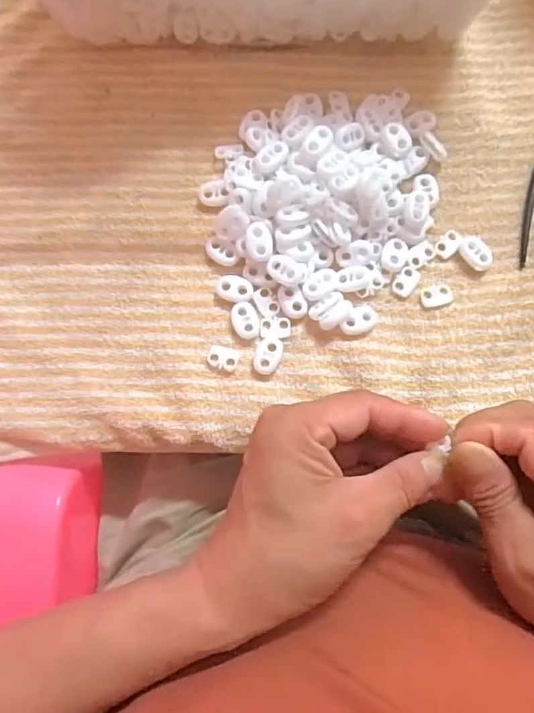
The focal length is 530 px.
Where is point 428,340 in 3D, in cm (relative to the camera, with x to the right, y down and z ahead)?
(9.7, -1.0, 31.5)

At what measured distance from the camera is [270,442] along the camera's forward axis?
0.23 m

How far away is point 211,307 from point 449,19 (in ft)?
0.73

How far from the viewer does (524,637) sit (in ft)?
0.78

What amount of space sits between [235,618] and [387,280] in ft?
0.66

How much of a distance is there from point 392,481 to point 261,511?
61 mm

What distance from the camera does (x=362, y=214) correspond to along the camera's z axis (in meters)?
0.31

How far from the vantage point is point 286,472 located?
22.3 centimetres

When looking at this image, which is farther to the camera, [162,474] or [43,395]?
[162,474]

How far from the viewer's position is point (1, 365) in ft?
1.03

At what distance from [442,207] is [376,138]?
0.06 m

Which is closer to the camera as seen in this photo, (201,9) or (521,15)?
(201,9)

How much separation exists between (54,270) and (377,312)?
19.9cm

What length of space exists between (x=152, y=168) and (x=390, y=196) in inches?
5.91

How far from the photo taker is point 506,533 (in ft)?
0.80

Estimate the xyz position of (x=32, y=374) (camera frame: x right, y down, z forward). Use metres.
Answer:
(-0.140, 0.011, 0.314)

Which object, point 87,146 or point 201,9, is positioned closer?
point 201,9

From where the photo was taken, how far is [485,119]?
0.34 metres

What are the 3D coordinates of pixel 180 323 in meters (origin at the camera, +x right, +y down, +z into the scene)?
(-0.052, -0.020, 0.317)

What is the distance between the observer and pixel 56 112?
34.2 centimetres

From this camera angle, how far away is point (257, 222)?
307mm
